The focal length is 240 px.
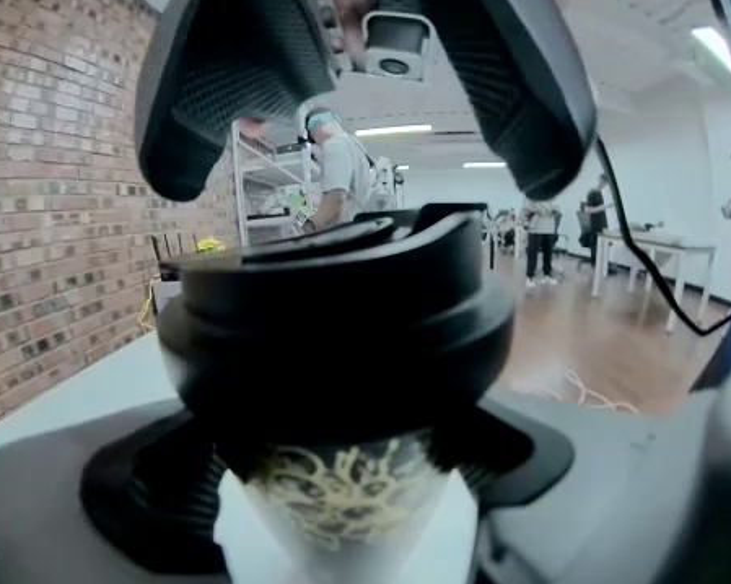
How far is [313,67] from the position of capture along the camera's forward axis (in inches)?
3.49

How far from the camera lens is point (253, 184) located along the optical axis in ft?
6.24

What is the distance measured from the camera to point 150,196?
0.86 m

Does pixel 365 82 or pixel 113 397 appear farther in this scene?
pixel 365 82

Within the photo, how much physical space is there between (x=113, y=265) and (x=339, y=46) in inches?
46.98

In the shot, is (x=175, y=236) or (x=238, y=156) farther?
(x=238, y=156)

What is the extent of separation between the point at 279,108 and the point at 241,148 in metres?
2.03

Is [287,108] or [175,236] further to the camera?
[175,236]

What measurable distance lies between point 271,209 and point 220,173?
521mm

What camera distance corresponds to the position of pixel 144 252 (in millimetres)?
859

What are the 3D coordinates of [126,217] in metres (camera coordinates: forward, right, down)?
(0.740, -1.040, -0.313)

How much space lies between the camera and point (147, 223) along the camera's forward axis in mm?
864

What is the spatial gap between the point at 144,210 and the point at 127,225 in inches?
4.87

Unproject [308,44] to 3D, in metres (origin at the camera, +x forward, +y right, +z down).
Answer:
(0.075, -0.021, -0.109)

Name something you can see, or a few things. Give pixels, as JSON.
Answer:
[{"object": "lid", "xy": [334, 321]}, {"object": "travel cup", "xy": [350, 509]}]

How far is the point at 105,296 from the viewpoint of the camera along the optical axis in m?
0.66

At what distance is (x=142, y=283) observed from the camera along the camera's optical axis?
0.86 m

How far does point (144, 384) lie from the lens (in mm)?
256
